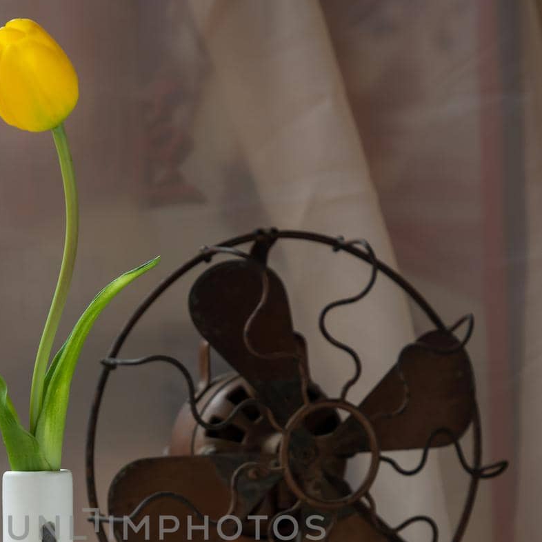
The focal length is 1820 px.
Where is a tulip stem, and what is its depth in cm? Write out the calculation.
Position in the image: (61, 278)
Endpoints: (33, 430), (63, 128)
Apparent size = √((63 − 33)² + (430 − 128)²) = 303 px
Real size ≈ 16.1 cm
Depth = focal length × real size / apparent size = 1820 × 16.1 / 303 = 96.7 cm
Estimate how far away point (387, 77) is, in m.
1.419
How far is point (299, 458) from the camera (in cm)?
123.8
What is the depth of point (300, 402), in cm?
125.2
